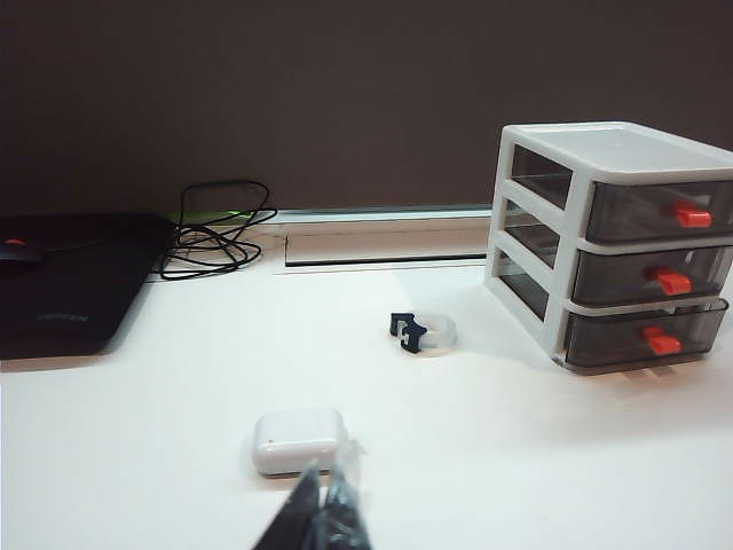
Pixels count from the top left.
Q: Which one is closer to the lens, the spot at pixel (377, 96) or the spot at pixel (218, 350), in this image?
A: the spot at pixel (218, 350)
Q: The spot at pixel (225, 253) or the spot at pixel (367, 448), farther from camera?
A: the spot at pixel (225, 253)
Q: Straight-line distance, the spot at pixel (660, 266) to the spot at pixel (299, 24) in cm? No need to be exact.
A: about 45 cm
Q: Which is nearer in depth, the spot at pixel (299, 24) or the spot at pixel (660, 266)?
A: the spot at pixel (660, 266)
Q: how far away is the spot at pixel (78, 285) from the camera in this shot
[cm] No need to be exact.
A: about 48 cm
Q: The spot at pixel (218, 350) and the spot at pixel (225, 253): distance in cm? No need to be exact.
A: about 20 cm
